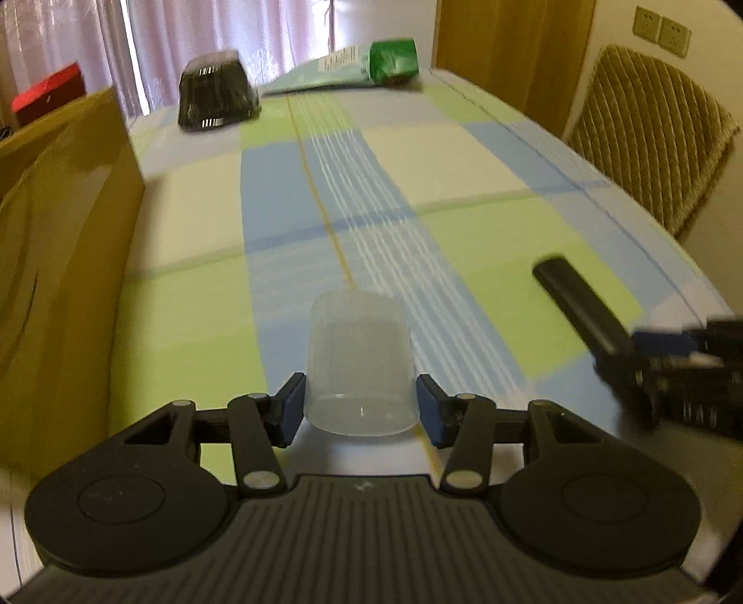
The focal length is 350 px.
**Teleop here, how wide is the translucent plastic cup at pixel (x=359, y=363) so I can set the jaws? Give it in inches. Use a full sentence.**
The span of the translucent plastic cup at pixel (x=359, y=363) from edge to edge is 1.9 in.

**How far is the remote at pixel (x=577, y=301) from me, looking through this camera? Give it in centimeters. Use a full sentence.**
Seen from the camera, the remote at pixel (x=577, y=301) lies at a depth of 21.2 cm.

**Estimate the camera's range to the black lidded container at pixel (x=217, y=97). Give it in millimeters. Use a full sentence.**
From the lens, the black lidded container at pixel (x=217, y=97) is about 380 mm away.

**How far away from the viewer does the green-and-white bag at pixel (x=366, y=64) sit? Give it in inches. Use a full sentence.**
The green-and-white bag at pixel (x=366, y=64) sits 18.5 in from the camera.

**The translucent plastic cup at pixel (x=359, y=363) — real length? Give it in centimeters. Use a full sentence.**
End to end, the translucent plastic cup at pixel (x=359, y=363) spans about 6.7 cm.

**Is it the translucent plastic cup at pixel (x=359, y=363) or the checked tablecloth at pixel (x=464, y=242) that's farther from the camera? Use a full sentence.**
Comparing the checked tablecloth at pixel (x=464, y=242) and the translucent plastic cup at pixel (x=359, y=363), the more distant object is the checked tablecloth.

